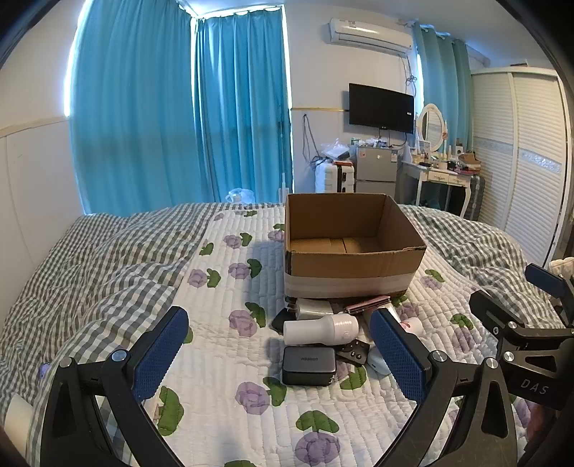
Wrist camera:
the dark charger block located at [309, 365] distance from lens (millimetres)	236
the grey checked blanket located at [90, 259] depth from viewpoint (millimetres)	383
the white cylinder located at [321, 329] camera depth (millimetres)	264
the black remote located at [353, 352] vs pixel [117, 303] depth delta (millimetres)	41
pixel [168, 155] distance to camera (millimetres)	1405
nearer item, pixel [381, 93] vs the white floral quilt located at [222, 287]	white floral quilt located at [222, 287]
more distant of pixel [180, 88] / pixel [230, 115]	pixel [230, 115]
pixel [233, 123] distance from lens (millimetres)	1958
